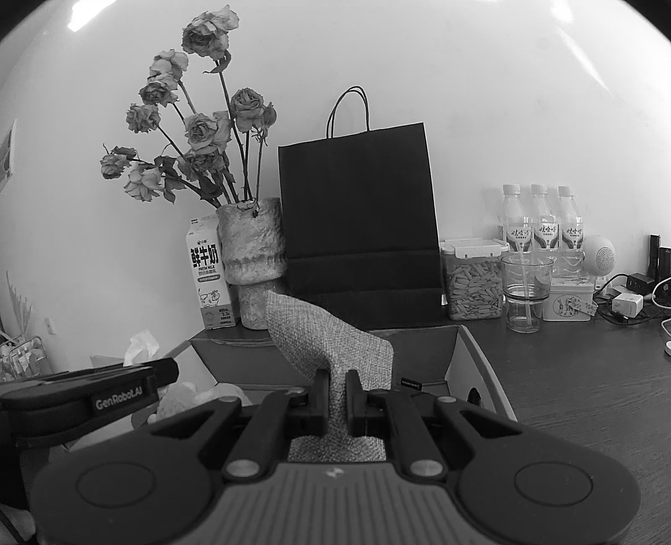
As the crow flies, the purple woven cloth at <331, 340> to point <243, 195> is 44.4 cm.
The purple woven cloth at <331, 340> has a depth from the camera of 15.0 cm.
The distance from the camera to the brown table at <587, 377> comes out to 27.1 cm.
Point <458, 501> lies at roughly 4.5 cm from the camera.
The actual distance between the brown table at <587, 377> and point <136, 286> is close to 102.1 cm.
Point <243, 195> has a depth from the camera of 51.0 cm.
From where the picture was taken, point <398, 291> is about 49.7 cm away.
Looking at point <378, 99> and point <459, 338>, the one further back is point <378, 99>.
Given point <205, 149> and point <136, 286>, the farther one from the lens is point <136, 286>.
